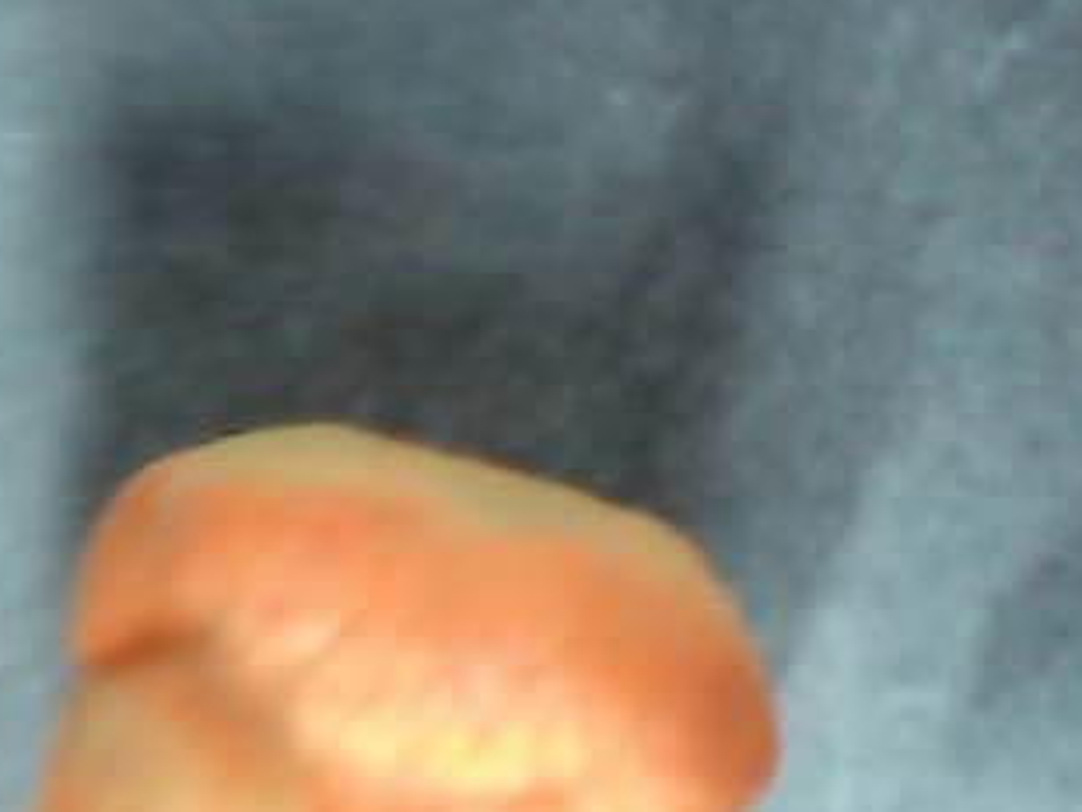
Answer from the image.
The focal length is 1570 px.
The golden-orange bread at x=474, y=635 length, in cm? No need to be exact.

5cm.

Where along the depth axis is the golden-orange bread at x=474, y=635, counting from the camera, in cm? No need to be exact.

11cm.

